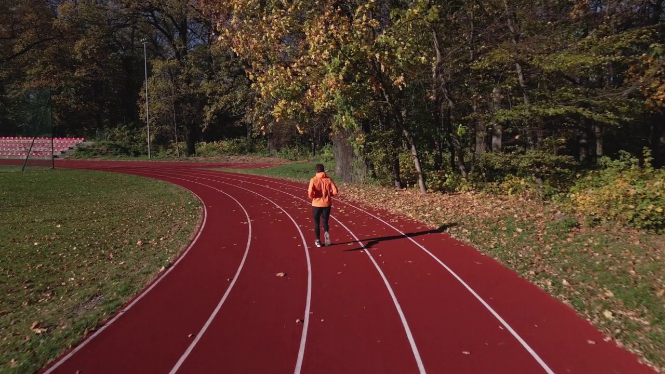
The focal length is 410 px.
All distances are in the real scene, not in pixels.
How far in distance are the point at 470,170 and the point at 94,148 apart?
39660mm

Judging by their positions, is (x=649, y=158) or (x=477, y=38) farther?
(x=477, y=38)

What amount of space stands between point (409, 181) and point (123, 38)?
154 feet

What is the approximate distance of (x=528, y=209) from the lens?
11461 millimetres

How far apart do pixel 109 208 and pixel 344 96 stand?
9.24 m

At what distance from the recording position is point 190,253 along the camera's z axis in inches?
339

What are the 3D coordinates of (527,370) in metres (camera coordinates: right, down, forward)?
(1.98, 1.86, 4.14)

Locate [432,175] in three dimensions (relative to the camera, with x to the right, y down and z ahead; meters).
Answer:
(4.00, -0.47, 16.36)

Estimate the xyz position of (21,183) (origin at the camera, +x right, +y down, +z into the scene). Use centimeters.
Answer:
(-1566, -20, 2058)

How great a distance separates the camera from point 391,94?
1484cm

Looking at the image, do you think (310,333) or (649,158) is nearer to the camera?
(310,333)

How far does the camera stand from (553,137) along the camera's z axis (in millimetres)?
14375

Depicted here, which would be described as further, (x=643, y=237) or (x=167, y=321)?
(x=643, y=237)

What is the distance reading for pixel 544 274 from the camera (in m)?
6.91

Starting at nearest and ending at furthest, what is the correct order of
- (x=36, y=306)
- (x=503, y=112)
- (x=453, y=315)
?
1. (x=453, y=315)
2. (x=36, y=306)
3. (x=503, y=112)

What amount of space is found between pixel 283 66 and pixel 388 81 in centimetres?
403

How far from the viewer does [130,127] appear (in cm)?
4778

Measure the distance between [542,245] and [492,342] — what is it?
4.49 metres

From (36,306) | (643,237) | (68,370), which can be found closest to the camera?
(68,370)

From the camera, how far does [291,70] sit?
13102mm

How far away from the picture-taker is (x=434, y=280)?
22.0 ft

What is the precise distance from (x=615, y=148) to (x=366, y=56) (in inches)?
868

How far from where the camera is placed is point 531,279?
672 centimetres
